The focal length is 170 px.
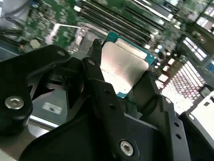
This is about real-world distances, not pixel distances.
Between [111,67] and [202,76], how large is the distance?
0.649 ft

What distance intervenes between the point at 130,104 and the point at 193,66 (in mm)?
177

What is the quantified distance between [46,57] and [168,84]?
303mm

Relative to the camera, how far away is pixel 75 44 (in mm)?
343

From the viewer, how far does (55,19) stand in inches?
12.80

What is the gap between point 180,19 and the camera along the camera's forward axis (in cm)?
31.6

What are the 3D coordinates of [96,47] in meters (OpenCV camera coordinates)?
(-0.008, -0.027, 0.136)

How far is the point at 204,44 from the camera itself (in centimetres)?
26.5

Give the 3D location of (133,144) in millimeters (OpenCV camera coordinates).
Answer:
(10, 24, 65)

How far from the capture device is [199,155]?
9.1cm

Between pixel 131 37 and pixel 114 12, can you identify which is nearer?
pixel 114 12

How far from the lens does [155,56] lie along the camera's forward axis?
35.8cm

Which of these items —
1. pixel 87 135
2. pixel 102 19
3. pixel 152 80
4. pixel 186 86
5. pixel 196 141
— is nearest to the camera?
pixel 87 135

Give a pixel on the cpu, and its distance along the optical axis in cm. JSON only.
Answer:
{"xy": [124, 66], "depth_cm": 14.5}

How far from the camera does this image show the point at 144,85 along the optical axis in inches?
5.56

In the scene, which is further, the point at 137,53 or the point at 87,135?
the point at 137,53

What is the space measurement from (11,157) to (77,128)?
0.025 metres

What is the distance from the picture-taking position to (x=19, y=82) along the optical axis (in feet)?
0.240
